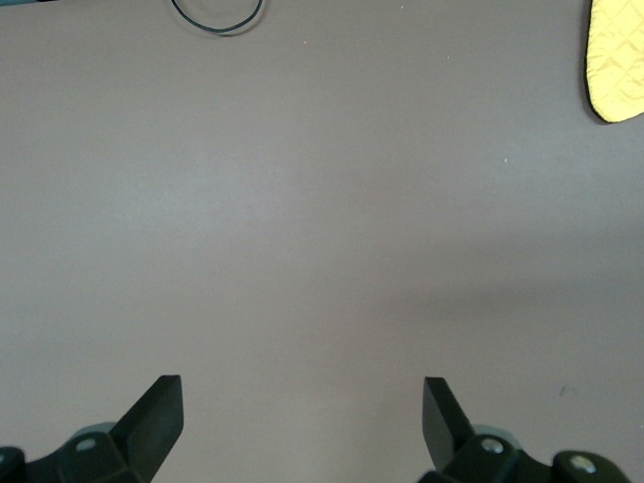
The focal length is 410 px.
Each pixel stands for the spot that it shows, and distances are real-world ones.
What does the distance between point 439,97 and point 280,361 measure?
1.583 ft

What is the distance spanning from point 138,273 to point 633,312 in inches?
31.04

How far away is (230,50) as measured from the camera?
2.074ft

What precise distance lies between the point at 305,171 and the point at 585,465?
574 mm

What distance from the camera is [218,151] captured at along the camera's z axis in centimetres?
64.2

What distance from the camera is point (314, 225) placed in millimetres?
641

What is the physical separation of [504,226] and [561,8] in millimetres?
334

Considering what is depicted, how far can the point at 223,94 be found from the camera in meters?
0.64

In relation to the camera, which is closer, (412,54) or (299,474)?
(412,54)

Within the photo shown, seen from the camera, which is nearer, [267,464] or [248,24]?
[248,24]

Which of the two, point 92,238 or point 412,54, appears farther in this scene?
point 92,238

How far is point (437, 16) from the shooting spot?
24.20 inches

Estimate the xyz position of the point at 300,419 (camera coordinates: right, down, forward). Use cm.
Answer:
(-3.5, 29.1, 66.3)

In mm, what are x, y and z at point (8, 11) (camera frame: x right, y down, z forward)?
(-484, -357, 645)

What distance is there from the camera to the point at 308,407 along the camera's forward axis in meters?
0.66

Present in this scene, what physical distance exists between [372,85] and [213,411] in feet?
1.90

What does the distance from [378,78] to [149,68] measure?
356mm

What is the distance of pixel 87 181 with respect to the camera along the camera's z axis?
2.151 feet

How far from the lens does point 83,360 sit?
67.4 cm

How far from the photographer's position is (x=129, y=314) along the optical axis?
66.6 cm

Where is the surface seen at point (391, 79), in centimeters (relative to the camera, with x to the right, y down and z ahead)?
(10.5, -24.7, 62.3)
